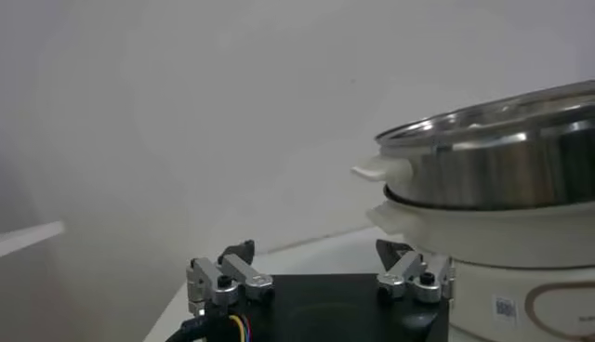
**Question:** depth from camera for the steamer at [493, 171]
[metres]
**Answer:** 0.251

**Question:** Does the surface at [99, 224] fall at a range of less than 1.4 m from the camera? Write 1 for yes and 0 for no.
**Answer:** 1

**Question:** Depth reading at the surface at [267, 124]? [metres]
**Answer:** 0.660

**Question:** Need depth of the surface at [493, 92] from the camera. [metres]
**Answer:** 0.689

